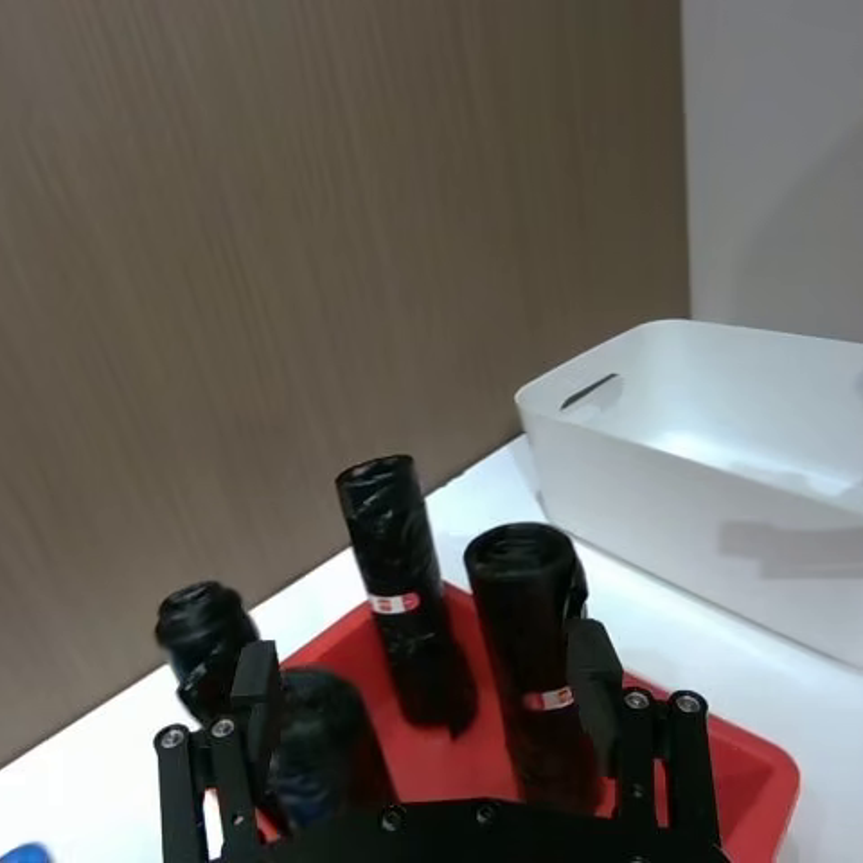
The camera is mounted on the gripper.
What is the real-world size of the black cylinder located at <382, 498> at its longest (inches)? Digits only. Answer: 6.5
